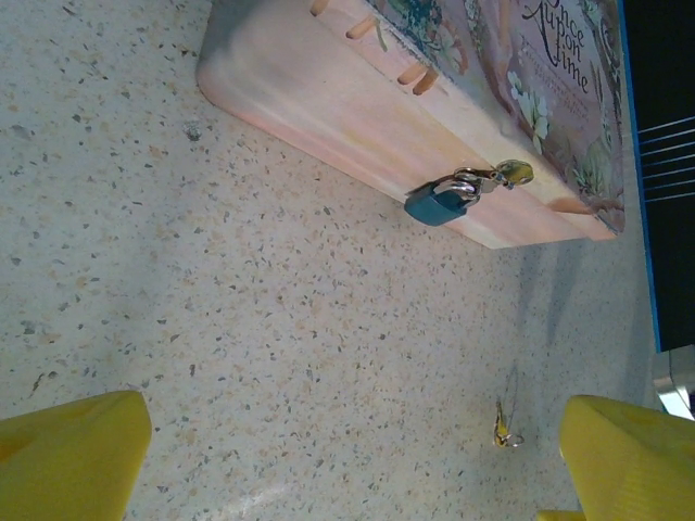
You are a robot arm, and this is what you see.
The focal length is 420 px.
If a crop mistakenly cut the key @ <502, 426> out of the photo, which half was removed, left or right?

Right.

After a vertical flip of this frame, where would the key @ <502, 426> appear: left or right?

Right.

